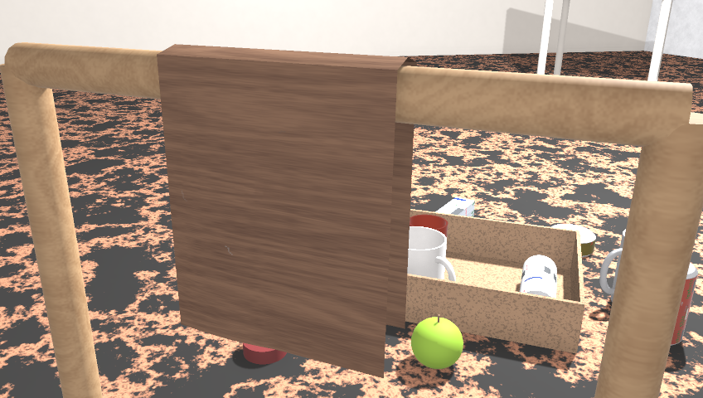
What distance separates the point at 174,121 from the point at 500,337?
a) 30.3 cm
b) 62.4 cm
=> b
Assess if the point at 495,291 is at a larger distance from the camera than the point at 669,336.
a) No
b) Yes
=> b
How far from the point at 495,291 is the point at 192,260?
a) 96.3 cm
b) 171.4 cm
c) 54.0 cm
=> c
